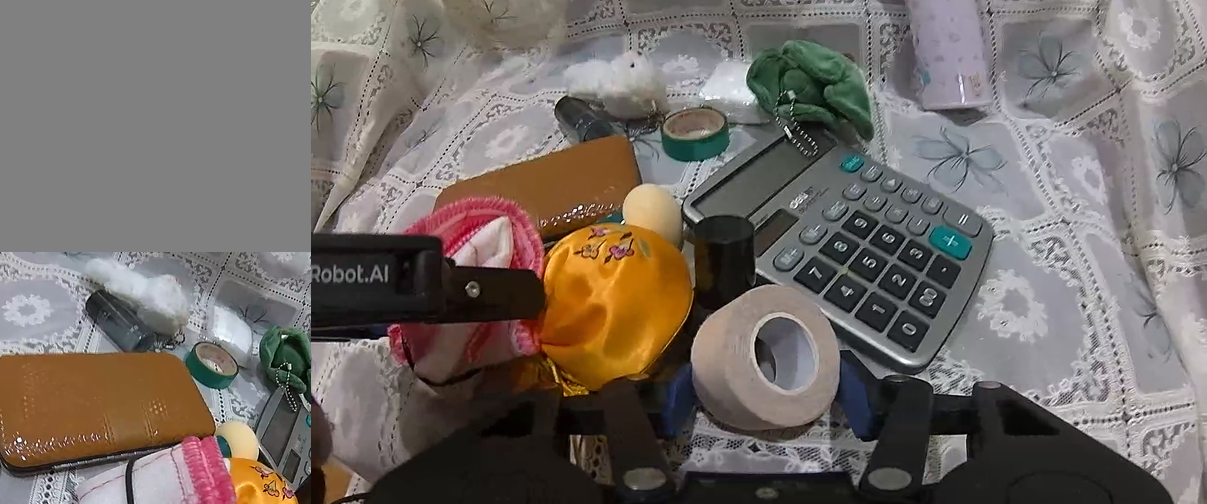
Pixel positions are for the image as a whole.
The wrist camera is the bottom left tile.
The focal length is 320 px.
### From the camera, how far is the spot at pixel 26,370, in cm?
18.4 centimeters

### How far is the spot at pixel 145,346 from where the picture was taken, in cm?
26.2 centimeters

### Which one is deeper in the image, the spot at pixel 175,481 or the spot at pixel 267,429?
The spot at pixel 267,429

